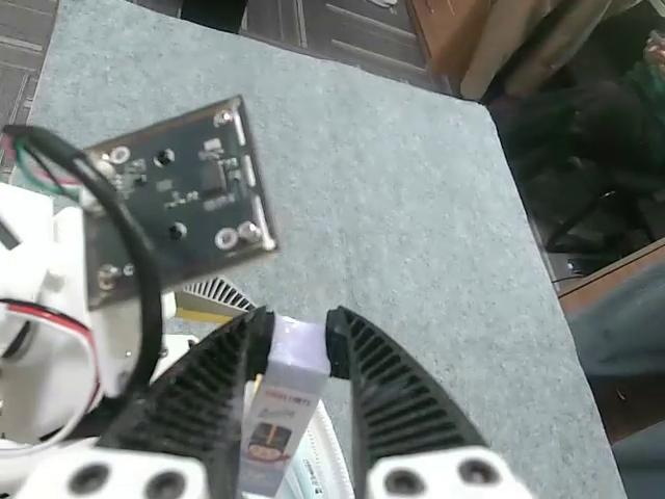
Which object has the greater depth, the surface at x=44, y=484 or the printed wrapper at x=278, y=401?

It's the printed wrapper at x=278, y=401.

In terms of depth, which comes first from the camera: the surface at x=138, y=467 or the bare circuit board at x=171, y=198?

Should be the surface at x=138, y=467.

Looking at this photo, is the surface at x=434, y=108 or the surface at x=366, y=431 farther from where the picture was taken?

It's the surface at x=434, y=108.

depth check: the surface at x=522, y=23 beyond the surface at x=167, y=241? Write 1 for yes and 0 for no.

1

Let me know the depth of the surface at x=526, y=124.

Somewhere near 168.6 centimetres.

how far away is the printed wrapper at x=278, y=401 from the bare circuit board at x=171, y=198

roughly 6.2 centimetres

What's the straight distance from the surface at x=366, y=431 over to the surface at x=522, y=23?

Roughly 182.5 centimetres in a straight line.

